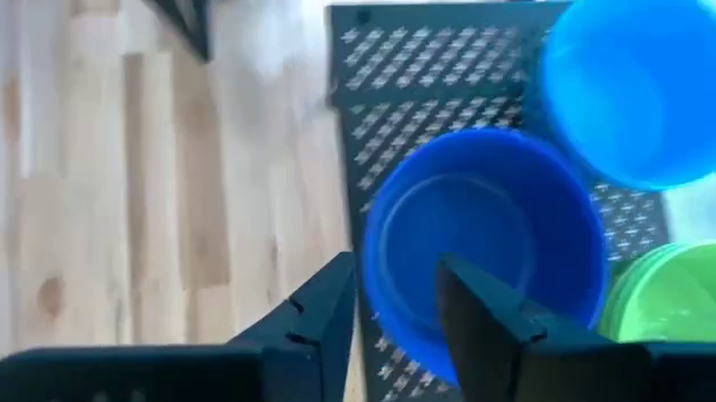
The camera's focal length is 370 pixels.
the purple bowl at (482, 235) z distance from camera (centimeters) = 22.3
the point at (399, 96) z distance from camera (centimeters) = 23.0
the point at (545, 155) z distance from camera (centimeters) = 18.2
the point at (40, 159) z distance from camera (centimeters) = 33.5
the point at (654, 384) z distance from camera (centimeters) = 3.6
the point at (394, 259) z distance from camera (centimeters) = 21.7
